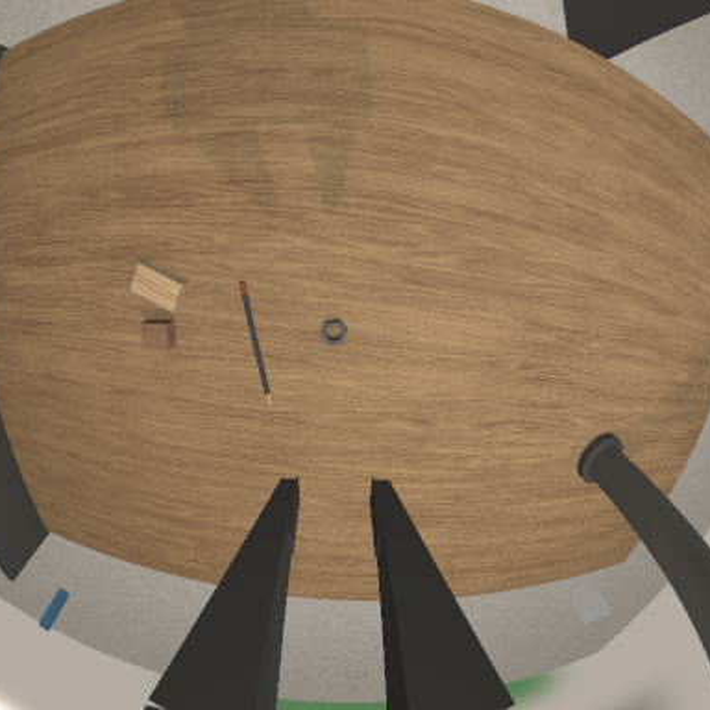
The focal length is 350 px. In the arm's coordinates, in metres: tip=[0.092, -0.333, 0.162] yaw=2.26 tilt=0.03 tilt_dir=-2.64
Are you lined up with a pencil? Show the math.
Pencil: pixel (254, 337)
Spot straight below the gripper: (335, 337)
Offset right in the picture ≈ -0.090 m
Offset up in the picture ≈ 0.002 m
Picture right, in the arm's axes = (cos(yaw), sin(yaw)) = (cos(2.26), sin(2.26)) = (-0.636, 0.772)
Picture up, in the arm's axes = (-sin(yaw), cos(yaw)) = (-0.772, -0.636)
Move = offset right · picture right + offset up · picture up = -0.090 · (-0.636, 0.772) + 0.002 · (-0.772, -0.636) = (0.056, -0.071) m
Target = tip + move = (0.092, -0.333) + (0.056, -0.071) = (0.148, -0.404) m
Distance to move = √(0.056² + (-0.071)²) = 0.090 m
Lined up (within 0.02 m)? 0.090 ≥ 0.02, so no
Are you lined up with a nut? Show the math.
Nut: pixel (333, 324)
Spot straight below the gripper: (335, 337)
Offset right in the picture ≈ -0.003 m
Offset up in the picture ≈ 0.019 m
Picture right, in the arm's axes = (cos(yaw), sin(yaw)) = (cos(2.26), sin(2.26)) = (-0.636, 0.772)
Picture up, in the arm's axes = (-sin(yaw), cos(yaw)) = (-0.772, -0.636)
Move = offset right · picture right + offset up · picture up = -0.003 · (-0.636, 0.772) + 0.019 · (-0.772, -0.636) = (-0.013, -0.014) m
Target = tip + move = (0.092, -0.333) + (-0.013, -0.014) = (0.079, -0.347) m
Distance to move = √((-0.013)² + (-0.014)²) = 0.019 m
Lined up (within 0.02 m)? 0.019 < 0.02, so yes
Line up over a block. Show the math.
Block: pixel (158, 333)
Spot straight below the gripper: (335, 337)
Offset right in the picture ≈ -0.201 m
Offset up in the picture ≈ 0.012 m
Picture right, in the arm's axes = (cos(yaw), sin(yaw)) = (cos(2.26), sin(2.26)) = (-0.636, 0.772)
Picture up, in the arm's axes = (-sin(yaw), cos(yaw)) = (-0.772, -0.636)
Move = offset right · picture right + offset up · picture up = -0.201 · (-0.636, 0.772) + 0.012 · (-0.772, -0.636) = (0.119, -0.163) m
Target = tip + move = (0.092, -0.333) + (0.119, -0.163) = (0.211, -0.496) m
Distance to move = √(0.119² + (-0.163)²) = 0.202 m
Lined up before the move (within 0.02 m)? 0.202 ≥ 0.02, so no
